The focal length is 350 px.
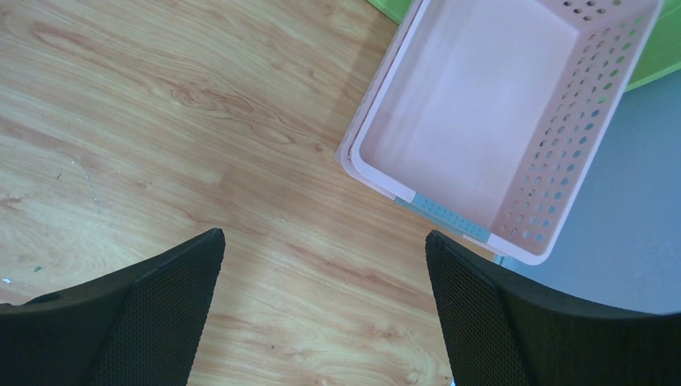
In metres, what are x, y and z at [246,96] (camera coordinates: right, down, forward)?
(-0.097, -0.100, 0.365)

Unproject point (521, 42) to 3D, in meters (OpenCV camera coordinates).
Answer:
(0.211, -0.170, 0.391)

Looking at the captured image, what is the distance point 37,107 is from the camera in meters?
0.319

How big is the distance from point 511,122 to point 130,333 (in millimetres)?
413

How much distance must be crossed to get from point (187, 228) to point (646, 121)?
1.667 ft

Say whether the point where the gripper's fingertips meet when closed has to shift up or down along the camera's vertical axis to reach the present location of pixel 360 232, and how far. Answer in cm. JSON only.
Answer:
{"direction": "down", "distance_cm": 2.7}

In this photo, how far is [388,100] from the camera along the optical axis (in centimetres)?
36.7

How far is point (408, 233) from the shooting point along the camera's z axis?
40.8cm

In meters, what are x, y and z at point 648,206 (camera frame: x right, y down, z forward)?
(0.313, 0.015, 0.344)

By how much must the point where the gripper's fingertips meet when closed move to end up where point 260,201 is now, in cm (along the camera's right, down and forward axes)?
(-7.6, -0.9, 21.8)

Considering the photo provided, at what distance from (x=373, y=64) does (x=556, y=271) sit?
32.4 centimetres

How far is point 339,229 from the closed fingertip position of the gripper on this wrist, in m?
0.240

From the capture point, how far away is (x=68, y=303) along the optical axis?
0.226ft

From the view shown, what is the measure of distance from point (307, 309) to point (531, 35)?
0.400 metres

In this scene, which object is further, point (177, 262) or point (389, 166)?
point (389, 166)

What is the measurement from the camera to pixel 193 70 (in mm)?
353

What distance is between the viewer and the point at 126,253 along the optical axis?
335 millimetres

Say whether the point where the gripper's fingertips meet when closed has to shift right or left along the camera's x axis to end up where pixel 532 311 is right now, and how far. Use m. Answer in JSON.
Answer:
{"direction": "right", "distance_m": 0.044}

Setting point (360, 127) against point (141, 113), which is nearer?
point (360, 127)

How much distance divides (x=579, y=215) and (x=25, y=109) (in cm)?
59.2

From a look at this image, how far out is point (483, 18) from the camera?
38.1 cm

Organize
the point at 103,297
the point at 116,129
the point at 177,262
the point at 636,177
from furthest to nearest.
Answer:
the point at 636,177
the point at 116,129
the point at 177,262
the point at 103,297

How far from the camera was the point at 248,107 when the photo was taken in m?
0.366

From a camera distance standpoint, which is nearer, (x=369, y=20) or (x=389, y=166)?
(x=389, y=166)

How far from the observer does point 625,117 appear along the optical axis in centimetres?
40.3

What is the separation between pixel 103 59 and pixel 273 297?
0.290 meters

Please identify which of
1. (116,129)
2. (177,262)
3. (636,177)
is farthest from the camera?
(636,177)
